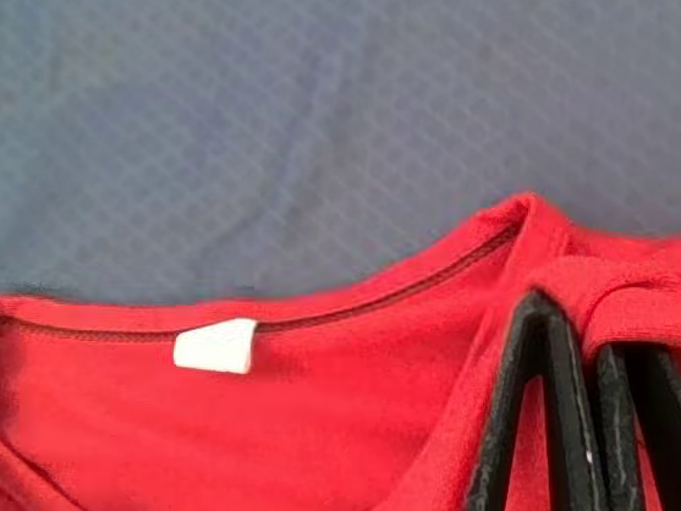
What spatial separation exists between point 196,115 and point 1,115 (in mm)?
85

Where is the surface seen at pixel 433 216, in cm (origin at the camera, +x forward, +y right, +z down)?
(25.4, 3.0, -1.2)

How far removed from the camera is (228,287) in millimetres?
278

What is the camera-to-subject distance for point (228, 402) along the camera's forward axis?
26.1 centimetres

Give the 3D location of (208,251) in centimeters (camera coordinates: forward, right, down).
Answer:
(28.5, -4.3, -0.1)

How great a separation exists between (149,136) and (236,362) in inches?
3.75

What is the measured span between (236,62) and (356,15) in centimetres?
4.7

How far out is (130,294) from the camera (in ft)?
0.966

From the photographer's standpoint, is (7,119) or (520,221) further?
(7,119)

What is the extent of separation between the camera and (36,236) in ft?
1.043

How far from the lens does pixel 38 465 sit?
0.285 meters

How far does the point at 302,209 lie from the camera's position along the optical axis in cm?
27.4

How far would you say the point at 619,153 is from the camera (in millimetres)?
233

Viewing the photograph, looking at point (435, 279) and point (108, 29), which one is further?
point (108, 29)

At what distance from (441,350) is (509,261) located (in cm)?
3.5

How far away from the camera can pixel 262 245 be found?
27.7 cm

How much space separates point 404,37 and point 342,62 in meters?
0.023

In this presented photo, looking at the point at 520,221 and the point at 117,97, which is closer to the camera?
the point at 520,221

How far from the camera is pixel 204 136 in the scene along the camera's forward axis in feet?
0.975

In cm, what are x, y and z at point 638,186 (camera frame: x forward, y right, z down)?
(22.8, 8.9, -2.1)

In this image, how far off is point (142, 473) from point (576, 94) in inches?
7.24
